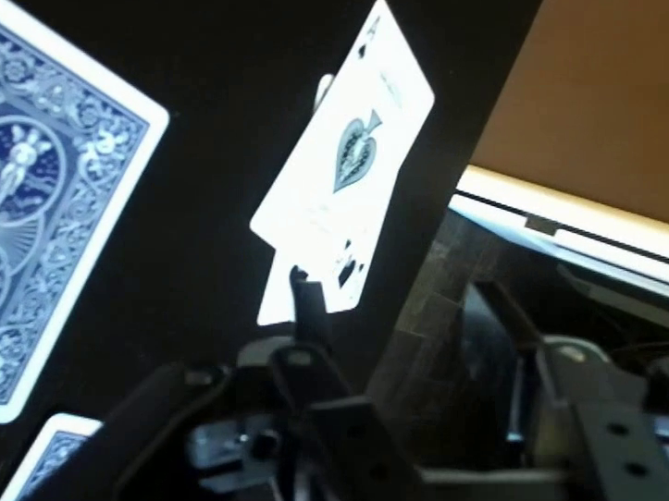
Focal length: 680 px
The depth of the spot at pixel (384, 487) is 8.5 cm.
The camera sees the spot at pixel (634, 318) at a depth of 459.6 cm.
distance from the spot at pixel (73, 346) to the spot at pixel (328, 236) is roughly 10.8 cm
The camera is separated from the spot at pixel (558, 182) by 199.0 cm.
